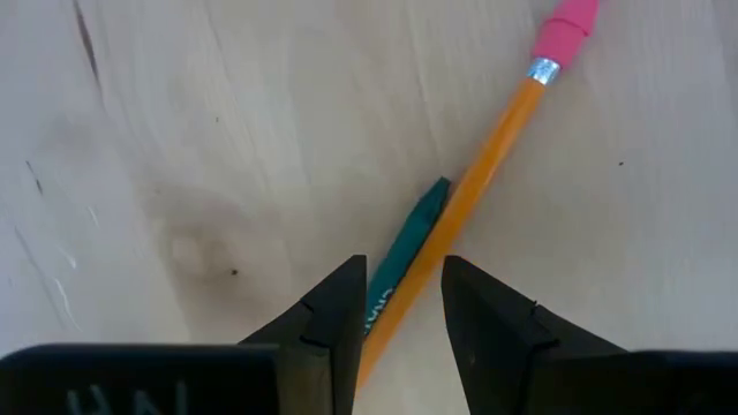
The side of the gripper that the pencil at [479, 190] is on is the right.
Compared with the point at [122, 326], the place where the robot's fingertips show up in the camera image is higher.
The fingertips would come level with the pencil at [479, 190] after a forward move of 0.5 inches.
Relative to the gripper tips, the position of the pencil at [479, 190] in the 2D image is higher.
